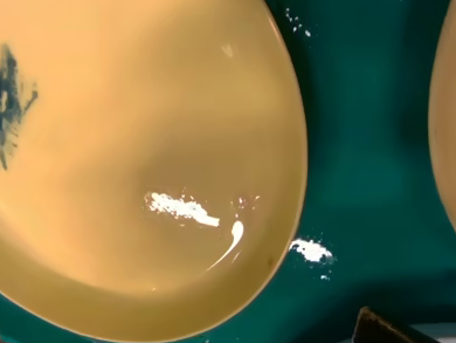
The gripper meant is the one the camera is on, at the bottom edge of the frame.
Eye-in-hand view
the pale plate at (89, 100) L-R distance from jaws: Left 0.034 m.
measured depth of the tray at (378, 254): 0.141 m.
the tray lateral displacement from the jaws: Right 0.076 m.
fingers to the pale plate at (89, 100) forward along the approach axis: 0.082 m.
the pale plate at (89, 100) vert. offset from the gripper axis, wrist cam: Up 0.040 m.
